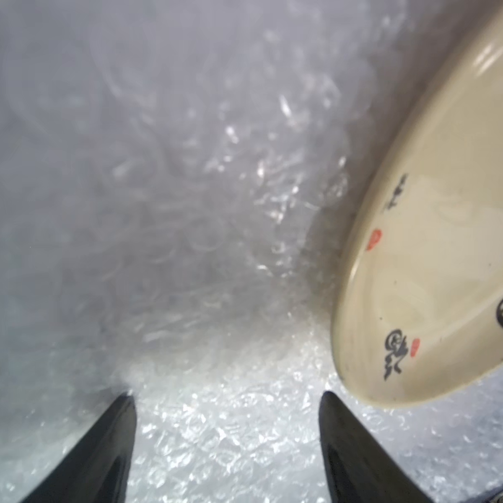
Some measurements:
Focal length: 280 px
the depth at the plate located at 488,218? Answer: around 4.0 in
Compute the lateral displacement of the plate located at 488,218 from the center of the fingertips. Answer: right: 3.6 in
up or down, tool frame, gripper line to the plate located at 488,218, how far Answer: up: 2.0 in
